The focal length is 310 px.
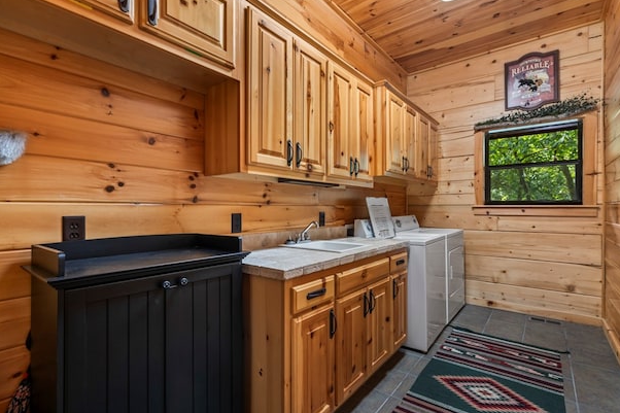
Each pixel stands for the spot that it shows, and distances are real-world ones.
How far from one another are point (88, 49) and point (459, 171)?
3.68 meters

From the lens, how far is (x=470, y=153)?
367 cm

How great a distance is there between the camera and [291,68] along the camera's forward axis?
1856 mm

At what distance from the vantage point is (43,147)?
1213 millimetres

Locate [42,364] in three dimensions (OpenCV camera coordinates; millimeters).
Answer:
(-905, 533, 1058)

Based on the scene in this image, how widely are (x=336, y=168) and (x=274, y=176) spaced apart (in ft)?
1.92

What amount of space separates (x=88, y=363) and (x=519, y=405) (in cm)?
224

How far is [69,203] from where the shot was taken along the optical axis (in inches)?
50.2

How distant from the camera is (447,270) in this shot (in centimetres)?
293

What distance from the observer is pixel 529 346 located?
8.47 ft

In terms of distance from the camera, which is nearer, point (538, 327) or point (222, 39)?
point (222, 39)

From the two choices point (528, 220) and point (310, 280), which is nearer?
point (310, 280)

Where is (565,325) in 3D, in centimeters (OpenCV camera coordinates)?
(249, 116, 302)

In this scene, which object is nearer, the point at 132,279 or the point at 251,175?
the point at 132,279

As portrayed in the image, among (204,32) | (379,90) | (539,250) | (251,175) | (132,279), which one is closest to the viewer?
(132,279)

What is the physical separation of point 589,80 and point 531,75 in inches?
19.3

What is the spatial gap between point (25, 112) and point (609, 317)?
14.1ft

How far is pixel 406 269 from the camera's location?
8.13 ft

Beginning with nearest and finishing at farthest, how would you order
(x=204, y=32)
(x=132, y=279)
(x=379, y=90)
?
(x=132, y=279), (x=204, y=32), (x=379, y=90)

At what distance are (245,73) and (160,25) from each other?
0.45 m

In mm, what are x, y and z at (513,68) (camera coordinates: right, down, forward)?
(2248, -1527, 3422)

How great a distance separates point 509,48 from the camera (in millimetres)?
3466

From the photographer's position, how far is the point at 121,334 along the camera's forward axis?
1.07 m
